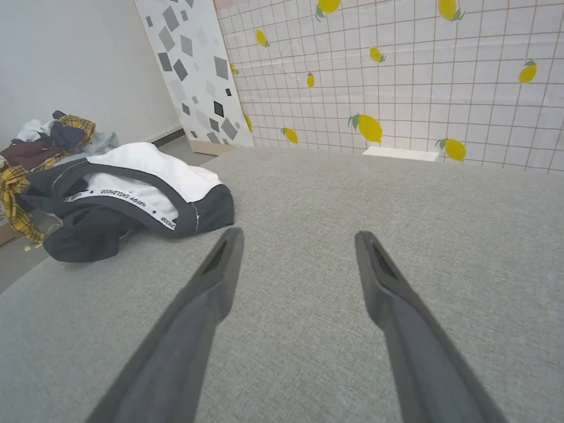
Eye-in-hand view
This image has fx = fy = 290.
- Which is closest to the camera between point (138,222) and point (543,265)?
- Point (543,265) is nearer the lens.
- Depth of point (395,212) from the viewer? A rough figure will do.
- 11 inches, roughly.
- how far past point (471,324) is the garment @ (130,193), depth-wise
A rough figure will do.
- 6 inches, approximately.
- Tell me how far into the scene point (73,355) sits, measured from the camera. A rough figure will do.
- Approximately 10 inches.
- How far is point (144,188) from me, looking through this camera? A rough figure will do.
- Roughly 13 inches.
